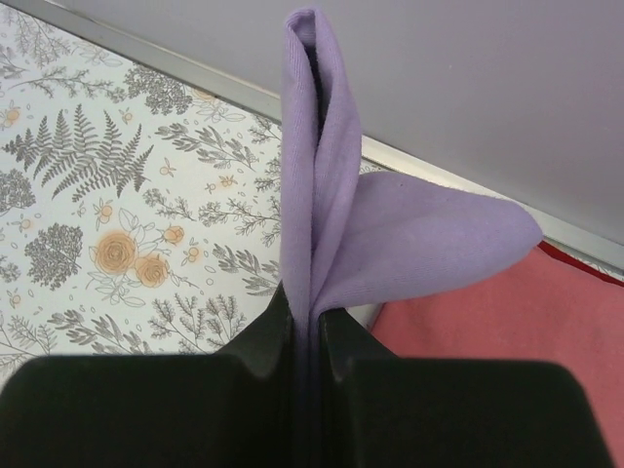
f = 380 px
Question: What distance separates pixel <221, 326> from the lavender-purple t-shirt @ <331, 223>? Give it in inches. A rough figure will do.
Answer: 10 in.

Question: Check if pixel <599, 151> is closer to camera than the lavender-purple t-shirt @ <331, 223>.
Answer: Nope.

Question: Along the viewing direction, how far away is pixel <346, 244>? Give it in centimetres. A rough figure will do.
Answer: 13 cm.

